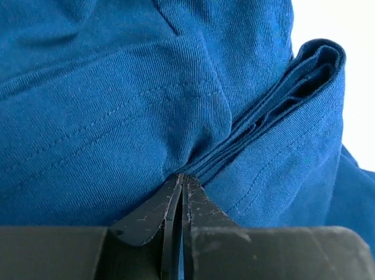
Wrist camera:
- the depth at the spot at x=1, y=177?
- Approx. 0.100 meters
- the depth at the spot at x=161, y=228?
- Approx. 0.079 meters
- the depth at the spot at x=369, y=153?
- Approx. 0.337 meters
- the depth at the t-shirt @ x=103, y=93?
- Approx. 0.114 meters
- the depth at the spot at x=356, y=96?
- Approx. 0.276 meters
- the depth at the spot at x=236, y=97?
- Approx. 0.148 meters
